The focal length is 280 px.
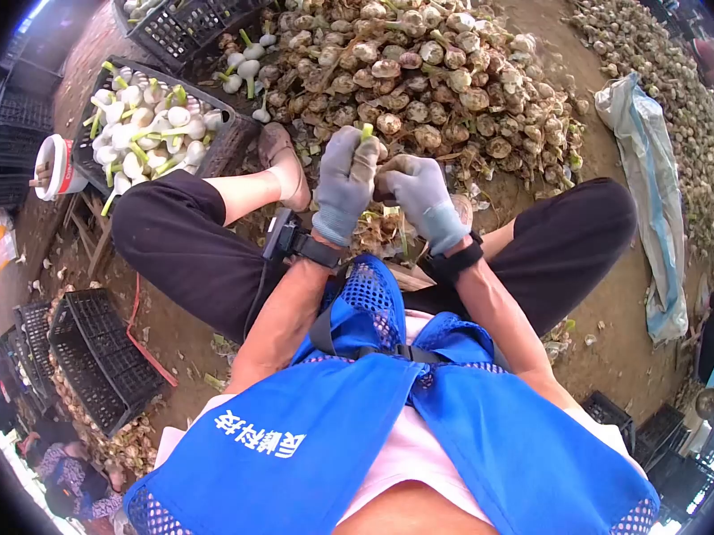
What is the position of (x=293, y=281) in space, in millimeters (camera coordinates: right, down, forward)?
(-73, 16, 315)

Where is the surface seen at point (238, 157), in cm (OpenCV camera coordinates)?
(-31.2, -28.4, 63.2)

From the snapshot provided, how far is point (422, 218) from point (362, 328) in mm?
136

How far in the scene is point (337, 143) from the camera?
28.7cm

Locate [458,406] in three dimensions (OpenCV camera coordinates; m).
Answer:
(0.064, 0.090, 0.154)

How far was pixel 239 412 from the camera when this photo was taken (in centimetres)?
18.5

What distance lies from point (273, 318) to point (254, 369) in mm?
63

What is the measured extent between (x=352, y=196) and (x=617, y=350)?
1035 millimetres

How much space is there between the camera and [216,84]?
1.848 feet

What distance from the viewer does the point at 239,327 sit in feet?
1.121

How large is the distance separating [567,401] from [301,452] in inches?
9.18

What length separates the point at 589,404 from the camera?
0.592 m

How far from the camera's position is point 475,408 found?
153 mm

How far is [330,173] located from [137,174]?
1.543 ft

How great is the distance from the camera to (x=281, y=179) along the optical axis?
540 millimetres

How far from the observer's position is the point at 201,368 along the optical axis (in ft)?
2.320

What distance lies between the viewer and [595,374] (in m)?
0.625
